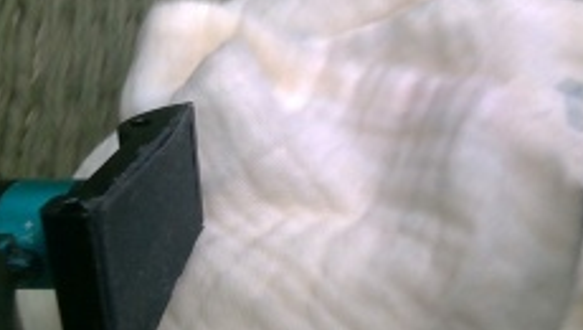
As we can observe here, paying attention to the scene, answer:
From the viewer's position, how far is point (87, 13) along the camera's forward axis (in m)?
0.169

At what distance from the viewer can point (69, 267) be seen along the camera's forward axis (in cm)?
6.8

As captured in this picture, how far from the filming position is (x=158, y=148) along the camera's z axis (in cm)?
8.5

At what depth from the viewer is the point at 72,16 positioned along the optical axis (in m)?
0.169

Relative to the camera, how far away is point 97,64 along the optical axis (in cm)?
16.4

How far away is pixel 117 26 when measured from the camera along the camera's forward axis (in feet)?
0.551

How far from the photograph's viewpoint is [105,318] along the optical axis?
0.232 ft
